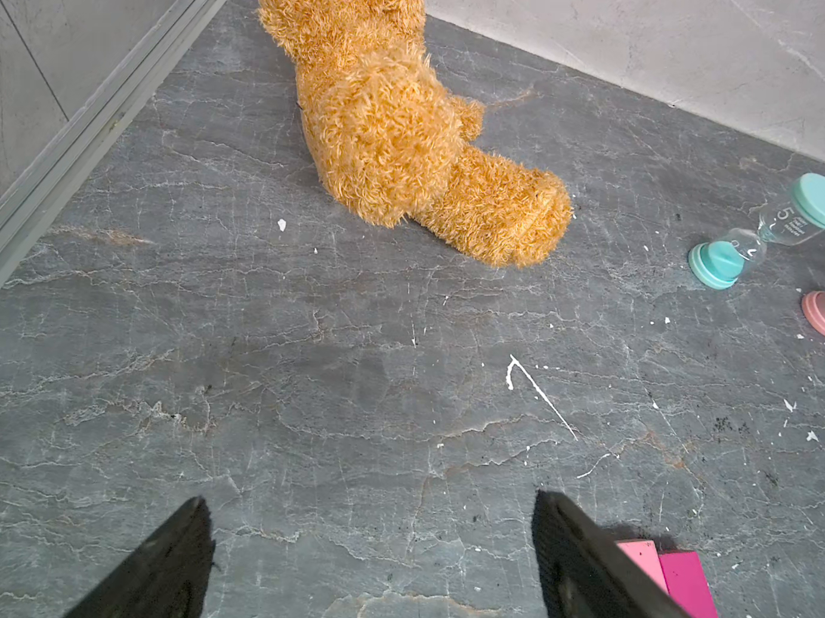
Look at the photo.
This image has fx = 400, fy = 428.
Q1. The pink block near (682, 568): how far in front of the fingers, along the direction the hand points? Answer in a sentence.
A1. Along where the gripper points, the separation between its tips and the pink block near (682, 568) is 8.5 centimetres.

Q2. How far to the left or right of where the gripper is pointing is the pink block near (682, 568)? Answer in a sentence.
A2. The side-to-side move that centers the gripper on the pink block near (682, 568) is 18.6 centimetres to the right.

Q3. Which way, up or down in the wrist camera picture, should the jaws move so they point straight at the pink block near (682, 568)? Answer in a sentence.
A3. To point straight at the pink block near (682, 568), the robot's hand shifts in its camera picture down.

